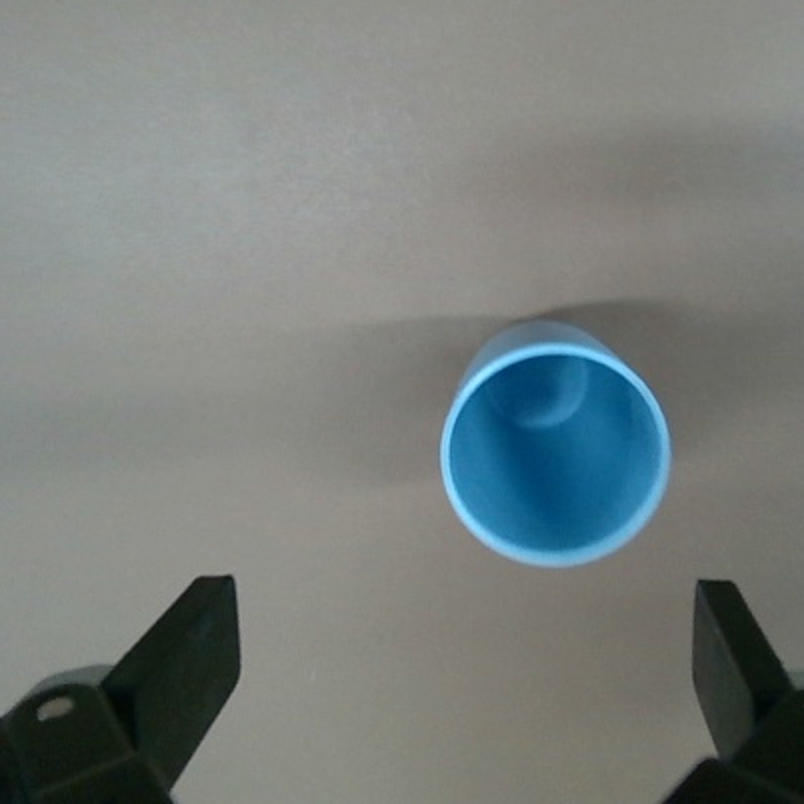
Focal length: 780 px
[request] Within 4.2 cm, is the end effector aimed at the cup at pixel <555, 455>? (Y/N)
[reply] Y
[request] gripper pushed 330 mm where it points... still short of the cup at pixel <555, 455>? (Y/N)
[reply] N
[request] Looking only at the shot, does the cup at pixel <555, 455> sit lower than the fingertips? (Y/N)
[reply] N
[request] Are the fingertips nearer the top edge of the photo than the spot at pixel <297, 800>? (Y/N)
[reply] Y
